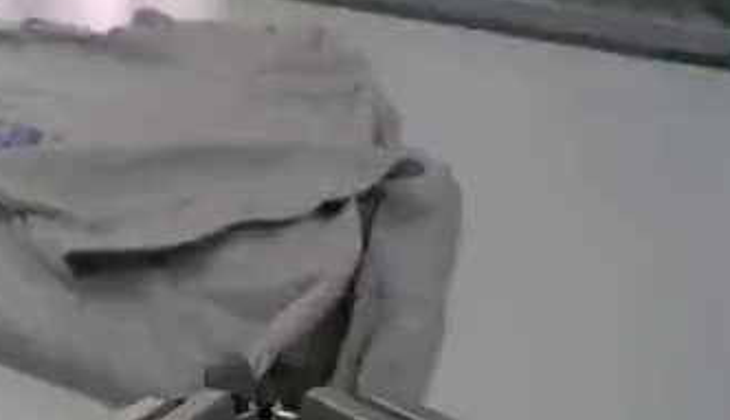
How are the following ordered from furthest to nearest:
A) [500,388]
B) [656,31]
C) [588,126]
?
[656,31] → [588,126] → [500,388]

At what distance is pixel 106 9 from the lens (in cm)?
59.2

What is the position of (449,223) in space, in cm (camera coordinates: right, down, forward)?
(3.7, 0.6, 34.4)

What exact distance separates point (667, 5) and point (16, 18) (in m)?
1.075

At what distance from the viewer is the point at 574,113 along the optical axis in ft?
1.705

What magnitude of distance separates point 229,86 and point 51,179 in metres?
0.154

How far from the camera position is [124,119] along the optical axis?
36.9cm

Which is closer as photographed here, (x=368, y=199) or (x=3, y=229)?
(x=3, y=229)

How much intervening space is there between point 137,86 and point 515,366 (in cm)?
27.2

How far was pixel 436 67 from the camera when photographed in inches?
22.51

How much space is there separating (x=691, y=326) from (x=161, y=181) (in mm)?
223

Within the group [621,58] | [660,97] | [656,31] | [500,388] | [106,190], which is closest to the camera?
[500,388]

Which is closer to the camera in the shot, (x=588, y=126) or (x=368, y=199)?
(x=368, y=199)

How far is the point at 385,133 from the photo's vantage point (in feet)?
1.380

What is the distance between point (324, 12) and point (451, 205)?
15.09 inches

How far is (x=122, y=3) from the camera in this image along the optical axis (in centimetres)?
62.2

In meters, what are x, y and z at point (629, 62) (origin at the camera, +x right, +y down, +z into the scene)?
(0.220, -0.124, 0.665)

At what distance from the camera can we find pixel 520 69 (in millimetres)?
597

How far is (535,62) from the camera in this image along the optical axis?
62.4 cm

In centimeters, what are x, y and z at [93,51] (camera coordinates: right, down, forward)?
(-17.9, -10.5, 46.2)

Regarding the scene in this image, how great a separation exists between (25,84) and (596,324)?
0.326m

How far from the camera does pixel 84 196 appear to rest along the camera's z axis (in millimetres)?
299

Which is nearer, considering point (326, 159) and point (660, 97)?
point (326, 159)
